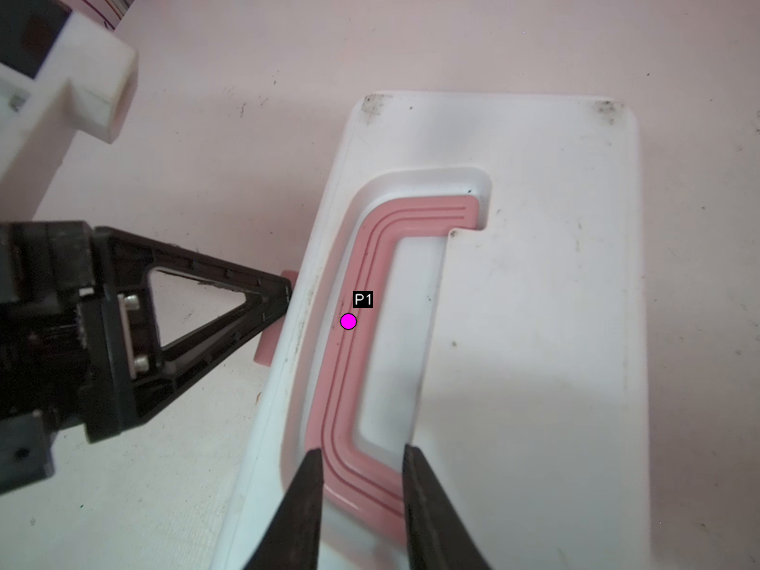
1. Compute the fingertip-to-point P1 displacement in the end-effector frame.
left by 0.2 cm / up by 0.6 cm / forward by 6.4 cm
